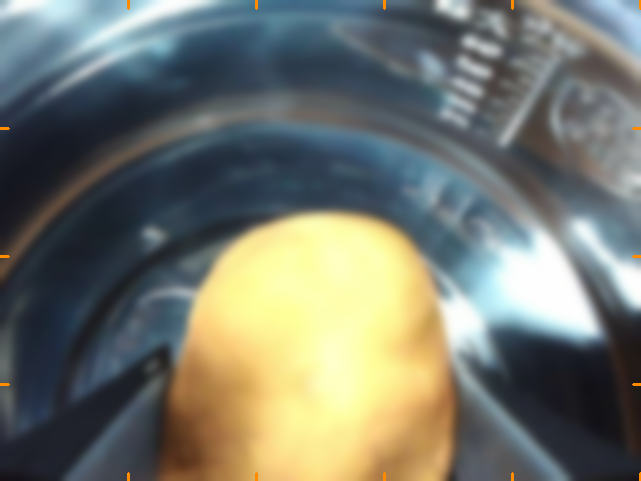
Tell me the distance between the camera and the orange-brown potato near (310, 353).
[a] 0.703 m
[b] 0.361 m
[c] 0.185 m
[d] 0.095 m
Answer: [d] 0.095 m
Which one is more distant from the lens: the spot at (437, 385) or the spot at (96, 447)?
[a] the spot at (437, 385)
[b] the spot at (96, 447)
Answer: [a] the spot at (437, 385)
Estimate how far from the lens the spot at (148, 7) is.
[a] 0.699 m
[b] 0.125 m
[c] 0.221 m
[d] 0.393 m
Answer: [b] 0.125 m
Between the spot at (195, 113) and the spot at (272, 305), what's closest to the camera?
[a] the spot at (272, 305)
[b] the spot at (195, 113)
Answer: [a] the spot at (272, 305)
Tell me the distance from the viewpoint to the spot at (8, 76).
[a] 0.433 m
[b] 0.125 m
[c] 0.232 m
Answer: [b] 0.125 m
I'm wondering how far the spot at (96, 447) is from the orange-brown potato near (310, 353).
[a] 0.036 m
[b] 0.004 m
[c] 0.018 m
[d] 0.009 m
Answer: [a] 0.036 m
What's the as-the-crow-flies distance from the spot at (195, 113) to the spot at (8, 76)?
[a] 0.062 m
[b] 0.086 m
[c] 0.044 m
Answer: [c] 0.044 m
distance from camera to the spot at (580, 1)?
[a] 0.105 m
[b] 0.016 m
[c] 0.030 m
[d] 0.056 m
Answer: [a] 0.105 m
